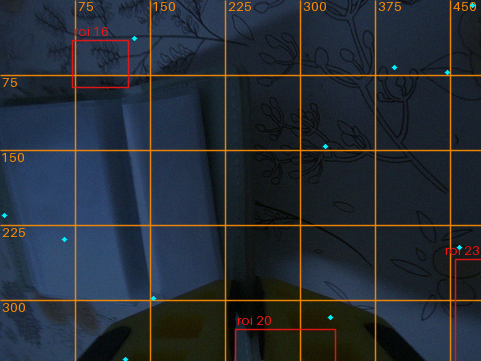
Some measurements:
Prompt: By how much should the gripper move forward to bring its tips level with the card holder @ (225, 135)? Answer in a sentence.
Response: The approach depth from the fingertips to the card holder @ (225, 135) is about 2.5cm.

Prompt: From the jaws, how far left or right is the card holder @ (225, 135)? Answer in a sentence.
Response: The left-right offset of the card holder @ (225, 135) with respect to the end effector is 0.7cm to the left.

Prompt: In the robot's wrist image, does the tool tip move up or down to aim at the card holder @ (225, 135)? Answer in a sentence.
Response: The gripper, to aim squarely at the card holder @ (225, 135), must move in the image up.

